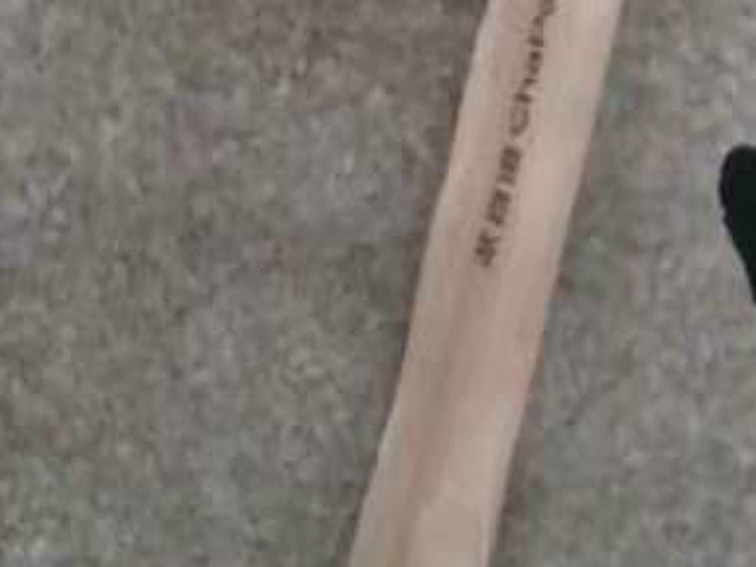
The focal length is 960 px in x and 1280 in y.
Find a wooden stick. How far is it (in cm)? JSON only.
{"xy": [497, 148], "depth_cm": 13.0}
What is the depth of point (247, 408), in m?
0.141
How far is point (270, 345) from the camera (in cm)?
14.0
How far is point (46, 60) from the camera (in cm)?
13.7
